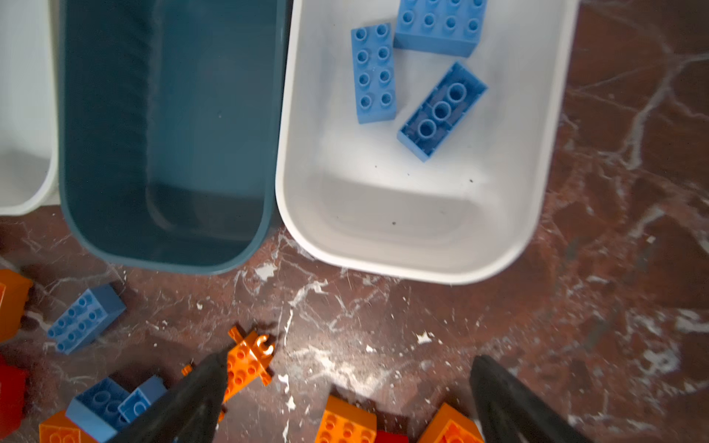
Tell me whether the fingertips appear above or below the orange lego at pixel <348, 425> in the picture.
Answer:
above
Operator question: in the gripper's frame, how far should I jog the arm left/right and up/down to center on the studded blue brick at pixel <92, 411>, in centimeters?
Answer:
left 23.6 cm, down 16.7 cm
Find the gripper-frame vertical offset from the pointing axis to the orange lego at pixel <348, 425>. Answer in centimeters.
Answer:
down 15.7 cm
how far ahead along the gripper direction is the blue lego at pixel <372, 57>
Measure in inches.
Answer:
6.6 in
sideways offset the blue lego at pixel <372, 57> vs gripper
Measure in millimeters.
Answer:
right 25 mm
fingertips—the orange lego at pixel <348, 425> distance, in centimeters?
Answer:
16.8 cm
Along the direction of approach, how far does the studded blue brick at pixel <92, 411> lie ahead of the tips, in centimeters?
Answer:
7.7 cm
